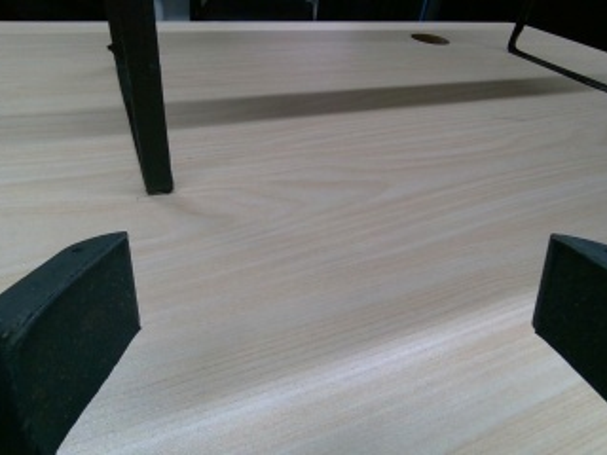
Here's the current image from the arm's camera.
Operator: Compute the depth of point <300, 270> in camera coordinates. Round it.
Robot: 7 inches
Operator: Work out how far point <82, 165> is from the camera's viewpoint. Round it.
Robot: 9 inches
Operator: Between point <192, 203> and point <391, 88>, what's the distance? Round it.
Robot: 10 inches
Operator: distance camera point <450, 63>
Round it.
Robot: 19 inches
Operator: I'd like to know how much farther point <285, 31> is than point <192, 203> from where the camera is. Round it.
Robot: 12 inches
